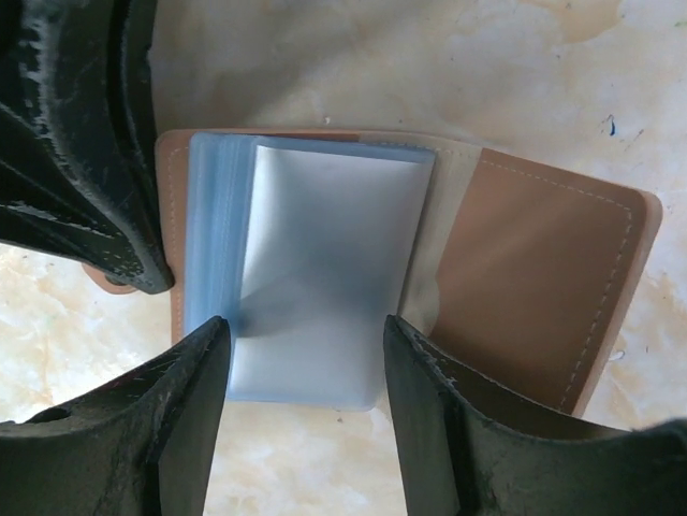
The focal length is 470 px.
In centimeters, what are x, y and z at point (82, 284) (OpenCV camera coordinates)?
(-10.2, 1.0, 17.5)

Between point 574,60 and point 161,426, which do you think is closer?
point 161,426

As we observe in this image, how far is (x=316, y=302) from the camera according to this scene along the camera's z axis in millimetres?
148

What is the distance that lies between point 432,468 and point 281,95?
0.12 m

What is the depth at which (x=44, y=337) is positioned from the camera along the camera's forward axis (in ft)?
0.60

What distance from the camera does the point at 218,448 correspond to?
0.20 m

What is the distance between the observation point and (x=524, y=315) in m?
0.12

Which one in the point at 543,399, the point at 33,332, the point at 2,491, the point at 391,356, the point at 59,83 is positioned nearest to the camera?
the point at 2,491

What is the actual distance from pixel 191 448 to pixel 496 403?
0.07 metres

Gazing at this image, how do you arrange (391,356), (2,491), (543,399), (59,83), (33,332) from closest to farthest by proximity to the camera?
(2,491)
(59,83)
(543,399)
(391,356)
(33,332)

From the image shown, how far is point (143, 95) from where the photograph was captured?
0.11m

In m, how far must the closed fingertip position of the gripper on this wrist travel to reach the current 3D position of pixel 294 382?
0.03

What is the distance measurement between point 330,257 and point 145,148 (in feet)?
0.20

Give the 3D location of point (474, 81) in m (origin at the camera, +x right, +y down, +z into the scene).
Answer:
(0.041, -0.055, 0.148)

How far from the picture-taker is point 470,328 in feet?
0.44

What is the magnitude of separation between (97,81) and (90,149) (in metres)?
0.02

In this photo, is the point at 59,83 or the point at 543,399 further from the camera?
the point at 543,399

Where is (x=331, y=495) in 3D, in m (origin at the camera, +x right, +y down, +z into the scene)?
(-0.006, 0.104, 0.203)

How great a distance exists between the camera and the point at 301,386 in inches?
6.31

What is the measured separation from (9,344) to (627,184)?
24.2 centimetres

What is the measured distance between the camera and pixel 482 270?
131 mm

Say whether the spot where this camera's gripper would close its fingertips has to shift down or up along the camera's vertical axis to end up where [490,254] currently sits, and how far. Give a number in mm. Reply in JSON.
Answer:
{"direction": "up", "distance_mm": 23}

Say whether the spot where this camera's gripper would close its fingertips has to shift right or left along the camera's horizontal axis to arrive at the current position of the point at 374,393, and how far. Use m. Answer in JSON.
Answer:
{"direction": "right", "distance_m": 0.023}

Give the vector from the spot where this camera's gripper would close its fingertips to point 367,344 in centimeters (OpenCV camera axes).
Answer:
(2.0, 0.8, 0.9)

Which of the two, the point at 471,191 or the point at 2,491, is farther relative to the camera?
the point at 471,191

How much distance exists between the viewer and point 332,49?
146mm

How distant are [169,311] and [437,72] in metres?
0.13
